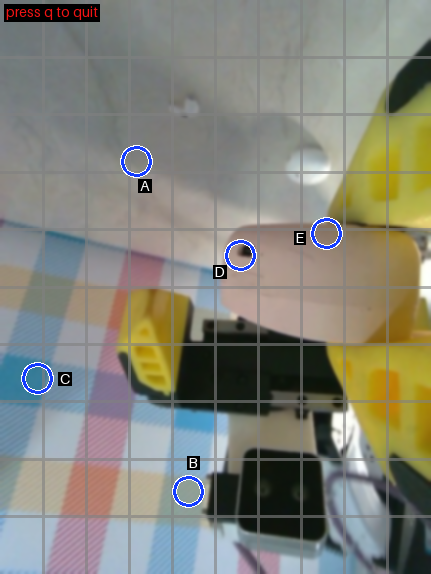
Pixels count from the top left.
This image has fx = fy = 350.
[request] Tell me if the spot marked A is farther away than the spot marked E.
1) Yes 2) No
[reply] 1)
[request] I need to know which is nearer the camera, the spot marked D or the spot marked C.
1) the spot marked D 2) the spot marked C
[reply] 1)
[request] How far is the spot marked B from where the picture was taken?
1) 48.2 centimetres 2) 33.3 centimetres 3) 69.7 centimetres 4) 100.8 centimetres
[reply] 3)
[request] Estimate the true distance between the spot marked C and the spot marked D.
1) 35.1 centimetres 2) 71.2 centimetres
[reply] 2)
